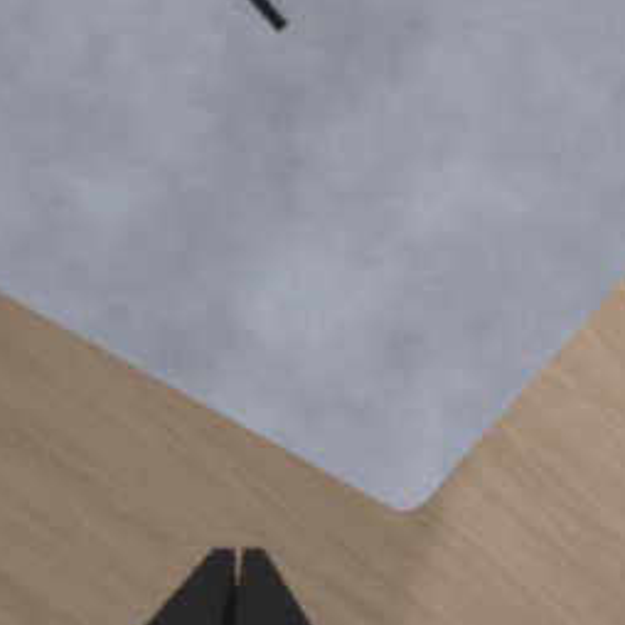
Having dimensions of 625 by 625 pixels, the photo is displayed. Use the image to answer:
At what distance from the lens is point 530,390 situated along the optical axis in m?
1.44

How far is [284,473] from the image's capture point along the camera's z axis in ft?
4.99

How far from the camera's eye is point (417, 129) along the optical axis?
40.2 centimetres

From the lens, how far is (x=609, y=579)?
163.3 centimetres

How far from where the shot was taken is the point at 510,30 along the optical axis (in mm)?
381

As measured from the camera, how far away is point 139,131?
40.2 centimetres
